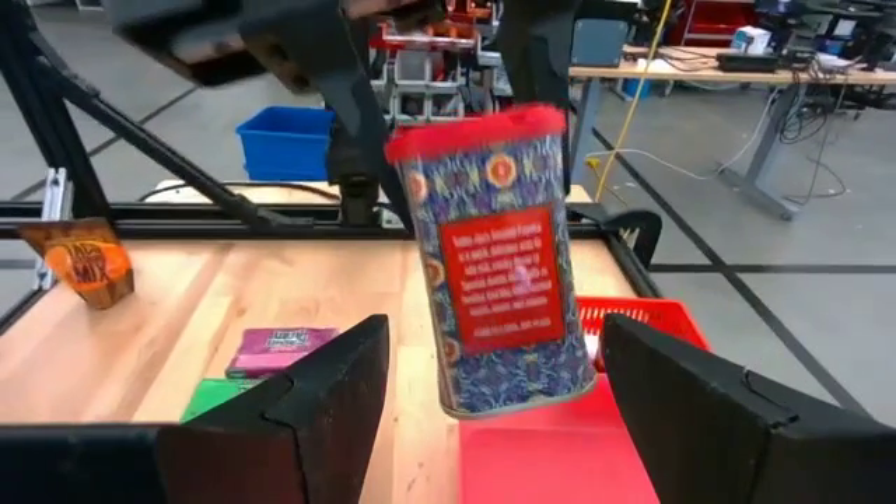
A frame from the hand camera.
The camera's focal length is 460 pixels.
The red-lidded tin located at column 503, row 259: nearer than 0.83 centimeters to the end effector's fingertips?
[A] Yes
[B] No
[B]
